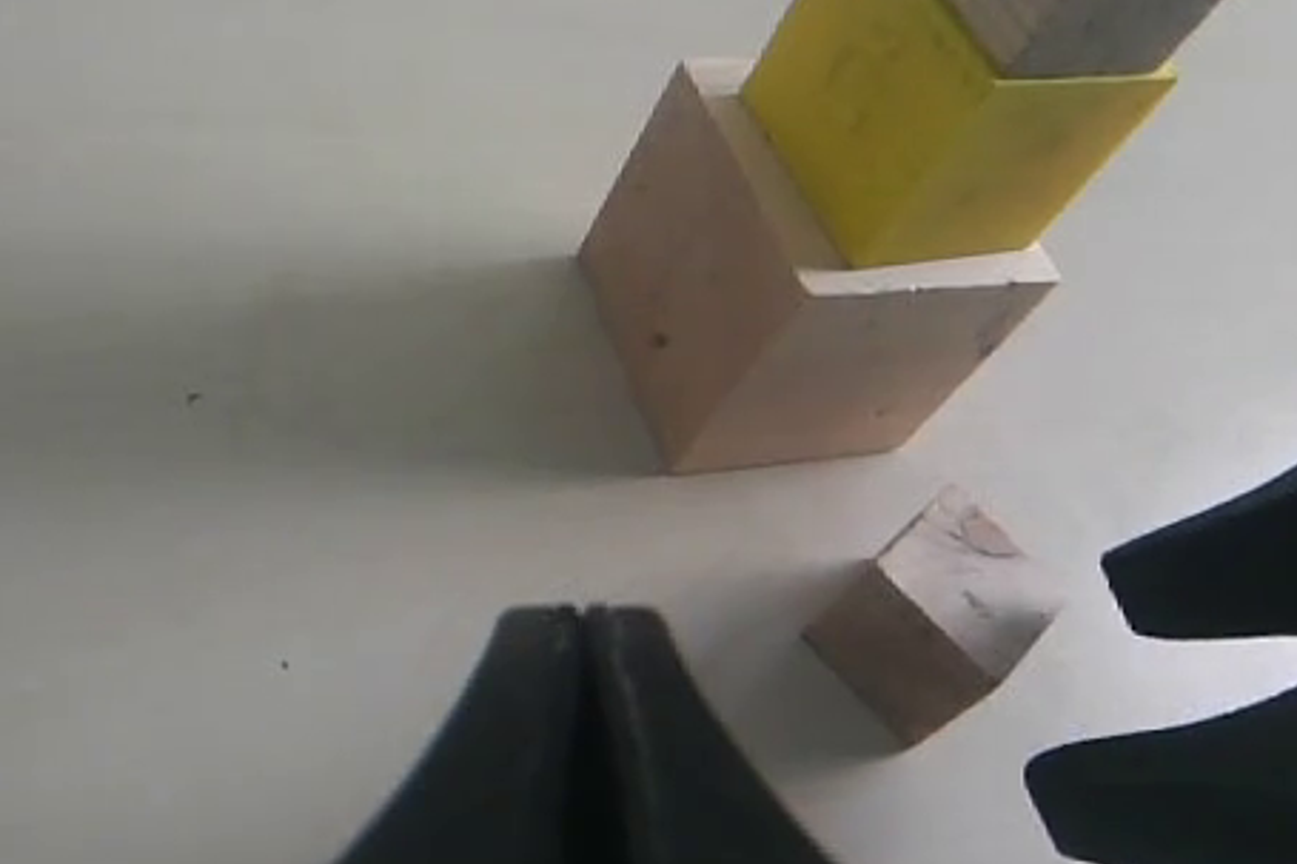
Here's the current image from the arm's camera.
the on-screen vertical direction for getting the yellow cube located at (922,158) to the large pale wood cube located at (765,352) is down
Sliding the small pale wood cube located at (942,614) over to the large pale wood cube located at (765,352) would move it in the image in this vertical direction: up.
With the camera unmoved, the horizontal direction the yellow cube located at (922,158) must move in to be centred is left.
